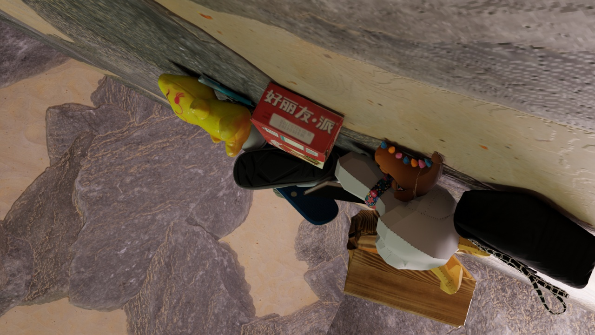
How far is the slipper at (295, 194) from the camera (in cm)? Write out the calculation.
Opposite edges: (275, 193), (338, 156)
Real span across the line of sight ≈ 17.6 cm
Span in pixels = √((338 - 275)² + (193 - 156)²) = 73 px
Focal length ≈ 430 px
Distance from the camera = focal length × real span / span in pixels = 430 × 17.6 / 73 = 103.7 cm
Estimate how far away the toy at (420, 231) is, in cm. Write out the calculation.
Opposite edges: (367, 157), (450, 293)
Real span across the line of sight ≈ 24.7 cm
Span in pixels = √((450 - 367)² + (293 - 157)²) = 159 px
Distance from the camera = focal length × real span / span in pixels = 430 × 24.7 / 159 = 66.8 cm
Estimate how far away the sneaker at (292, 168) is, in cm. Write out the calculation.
Opposite edges: (232, 171), (336, 164)
Real span across the line of sight ≈ 23.2 cm
Span in pixels = √((336 - 232)² + (171 - 164)²) = 104 px
Distance from the camera = focal length × real span / span in pixels = 430 × 23.2 / 104 = 95.9 cm
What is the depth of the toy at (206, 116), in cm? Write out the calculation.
Opposite edges: (161, 74), (247, 140)
Real span across the line of sight ≈ 20.8 cm
Span in pixels = √((247 - 161)² + (140 - 74)²) = 108 px
Distance from the camera = focal length × real span / span in pixels = 430 × 20.8 / 108 = 82.8 cm
